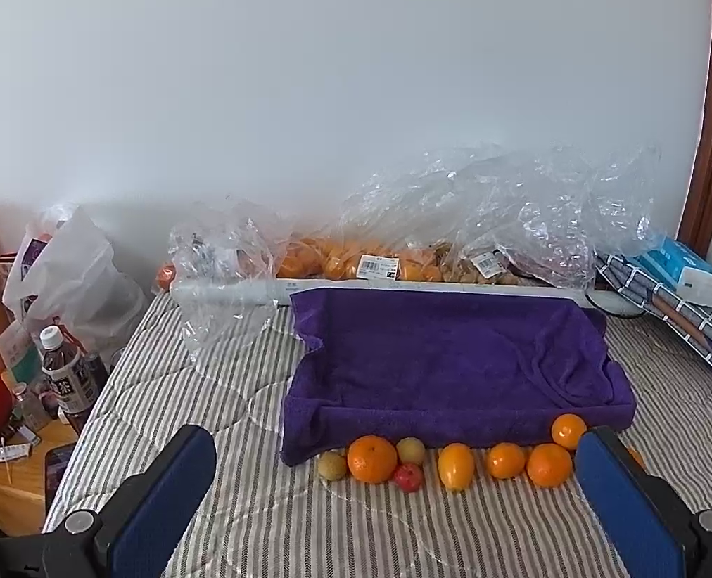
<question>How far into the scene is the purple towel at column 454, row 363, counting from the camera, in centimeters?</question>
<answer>46.1 centimeters.</answer>
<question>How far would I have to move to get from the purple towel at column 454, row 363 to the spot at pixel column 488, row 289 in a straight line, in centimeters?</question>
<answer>13.8 centimeters.</answer>
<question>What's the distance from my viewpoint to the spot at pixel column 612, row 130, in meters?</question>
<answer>0.611 meters.</answer>
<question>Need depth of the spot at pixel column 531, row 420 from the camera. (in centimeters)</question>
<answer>35.3 centimeters.</answer>
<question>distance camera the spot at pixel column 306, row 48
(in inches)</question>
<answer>21.8 inches.</answer>
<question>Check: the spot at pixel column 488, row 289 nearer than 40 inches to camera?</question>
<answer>Yes.</answer>
